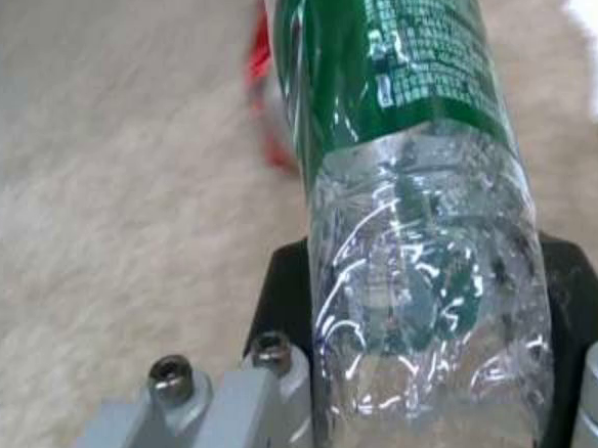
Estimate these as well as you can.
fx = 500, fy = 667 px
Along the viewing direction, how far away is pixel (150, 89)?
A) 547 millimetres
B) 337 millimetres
B
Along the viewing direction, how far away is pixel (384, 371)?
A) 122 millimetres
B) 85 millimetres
B
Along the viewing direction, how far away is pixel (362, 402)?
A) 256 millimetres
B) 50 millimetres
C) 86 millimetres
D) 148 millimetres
C
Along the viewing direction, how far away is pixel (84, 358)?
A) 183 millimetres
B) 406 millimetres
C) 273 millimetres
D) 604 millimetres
C
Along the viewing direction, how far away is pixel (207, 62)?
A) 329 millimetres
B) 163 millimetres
A
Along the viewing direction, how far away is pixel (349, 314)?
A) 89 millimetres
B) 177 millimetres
A
